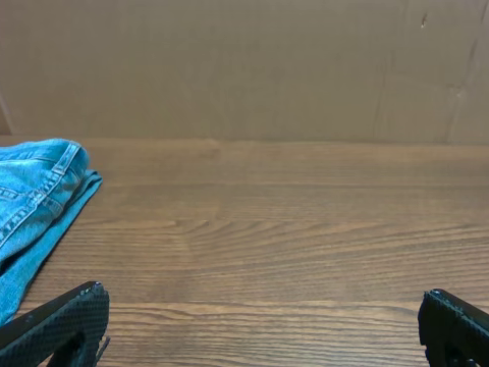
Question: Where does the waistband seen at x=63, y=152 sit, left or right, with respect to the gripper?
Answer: left

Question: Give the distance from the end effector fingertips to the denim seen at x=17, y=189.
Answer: 37.5 centimeters

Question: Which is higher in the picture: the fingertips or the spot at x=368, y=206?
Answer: the spot at x=368, y=206

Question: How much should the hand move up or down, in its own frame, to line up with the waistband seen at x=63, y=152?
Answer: 6.5 centimeters down

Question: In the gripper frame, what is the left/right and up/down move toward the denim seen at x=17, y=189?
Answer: 26.9 centimeters left and 8.9 centimeters down

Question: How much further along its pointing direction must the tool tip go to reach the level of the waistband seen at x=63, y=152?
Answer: 29.1 centimeters

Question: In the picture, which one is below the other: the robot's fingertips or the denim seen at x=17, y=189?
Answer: the robot's fingertips

